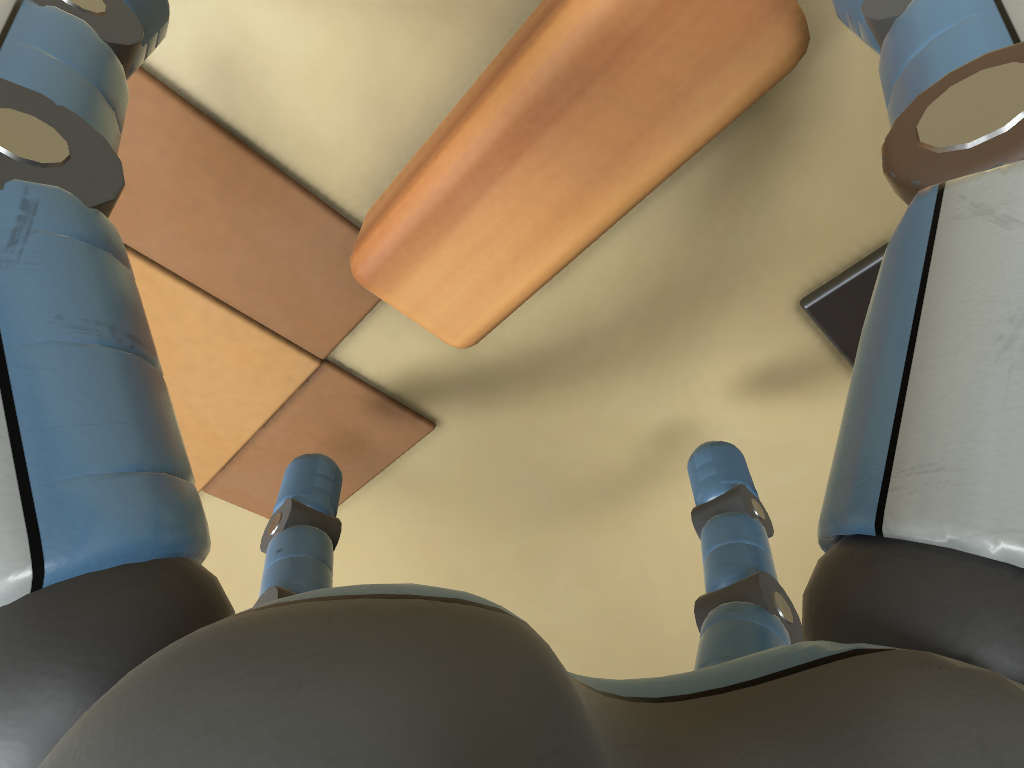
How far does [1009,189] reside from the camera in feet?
0.200

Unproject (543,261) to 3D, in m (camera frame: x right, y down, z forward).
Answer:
(0.009, -0.036, 0.165)

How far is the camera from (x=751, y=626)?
14.5 centimetres

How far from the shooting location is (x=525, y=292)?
0.568 ft

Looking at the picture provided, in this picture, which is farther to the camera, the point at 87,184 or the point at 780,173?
the point at 780,173

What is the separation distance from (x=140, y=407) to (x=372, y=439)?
0.211 metres

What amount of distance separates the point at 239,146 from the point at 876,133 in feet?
0.659

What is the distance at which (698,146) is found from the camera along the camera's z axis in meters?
0.145

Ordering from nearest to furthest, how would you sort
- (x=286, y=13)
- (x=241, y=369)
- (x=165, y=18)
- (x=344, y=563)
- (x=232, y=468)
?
(x=165, y=18), (x=286, y=13), (x=241, y=369), (x=232, y=468), (x=344, y=563)

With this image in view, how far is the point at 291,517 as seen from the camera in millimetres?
189

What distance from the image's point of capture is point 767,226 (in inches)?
7.98

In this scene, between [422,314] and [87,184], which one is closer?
[87,184]

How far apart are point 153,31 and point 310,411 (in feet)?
0.549

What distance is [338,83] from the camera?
0.168 meters

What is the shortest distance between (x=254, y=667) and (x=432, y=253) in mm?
142

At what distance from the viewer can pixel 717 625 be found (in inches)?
5.86

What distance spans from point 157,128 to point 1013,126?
0.202 metres

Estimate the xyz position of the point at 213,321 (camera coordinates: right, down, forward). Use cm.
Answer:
(-11.5, -2.4, 21.9)

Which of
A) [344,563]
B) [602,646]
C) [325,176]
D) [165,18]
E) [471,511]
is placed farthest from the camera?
[602,646]

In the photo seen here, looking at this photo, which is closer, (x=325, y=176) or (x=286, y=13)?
(x=286, y=13)

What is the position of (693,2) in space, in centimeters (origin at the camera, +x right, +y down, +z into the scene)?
(3.9, -8.2, 12.3)

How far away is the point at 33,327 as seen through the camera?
57mm

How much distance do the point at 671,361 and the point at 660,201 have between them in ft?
0.245
